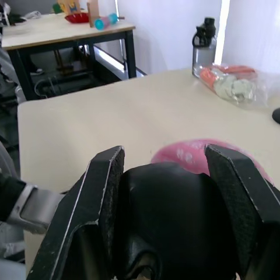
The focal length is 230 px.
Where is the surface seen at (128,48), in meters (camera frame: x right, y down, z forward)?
(-0.076, -0.581, 1.451)

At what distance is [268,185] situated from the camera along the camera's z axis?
63 millimetres

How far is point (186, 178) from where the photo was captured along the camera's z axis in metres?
0.079

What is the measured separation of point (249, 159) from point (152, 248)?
0.040m

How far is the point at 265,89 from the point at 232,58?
0.351 m

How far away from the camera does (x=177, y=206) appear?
0.071 metres

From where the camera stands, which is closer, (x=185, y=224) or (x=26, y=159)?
(x=185, y=224)

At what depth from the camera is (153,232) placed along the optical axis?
2.54 inches

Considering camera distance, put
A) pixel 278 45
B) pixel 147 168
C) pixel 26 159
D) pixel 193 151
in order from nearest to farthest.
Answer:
pixel 147 168
pixel 193 151
pixel 26 159
pixel 278 45

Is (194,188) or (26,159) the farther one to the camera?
(26,159)

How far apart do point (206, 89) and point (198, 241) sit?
743 mm

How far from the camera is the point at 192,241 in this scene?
64 millimetres

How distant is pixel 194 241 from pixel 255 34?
90.2 centimetres

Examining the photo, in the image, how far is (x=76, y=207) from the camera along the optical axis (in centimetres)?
6.0

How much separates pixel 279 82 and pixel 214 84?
17.5 centimetres

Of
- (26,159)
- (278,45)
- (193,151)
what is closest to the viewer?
(193,151)

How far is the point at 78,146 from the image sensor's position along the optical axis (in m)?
0.562

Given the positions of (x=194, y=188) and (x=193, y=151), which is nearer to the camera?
(x=194, y=188)

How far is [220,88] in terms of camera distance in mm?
678

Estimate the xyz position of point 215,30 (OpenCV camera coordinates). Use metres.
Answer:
(0.252, -0.368, 0.755)

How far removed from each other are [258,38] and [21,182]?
836 millimetres

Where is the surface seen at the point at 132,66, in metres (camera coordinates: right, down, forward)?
(-0.049, -0.491, 1.519)

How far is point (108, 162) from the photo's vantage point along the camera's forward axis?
75mm
